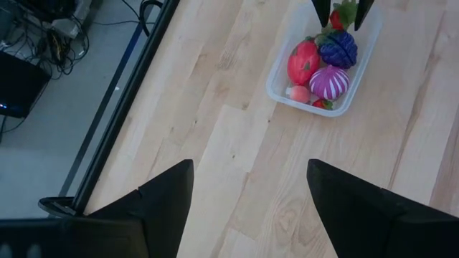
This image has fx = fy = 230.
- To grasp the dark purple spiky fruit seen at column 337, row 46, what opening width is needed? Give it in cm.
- about 5.2 cm
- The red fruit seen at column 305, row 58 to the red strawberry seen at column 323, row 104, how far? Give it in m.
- about 0.074 m
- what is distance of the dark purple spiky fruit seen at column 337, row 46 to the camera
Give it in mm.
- about 325 mm
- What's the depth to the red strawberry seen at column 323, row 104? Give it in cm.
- about 34.0 cm
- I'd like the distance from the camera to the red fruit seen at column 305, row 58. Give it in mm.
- about 346 mm
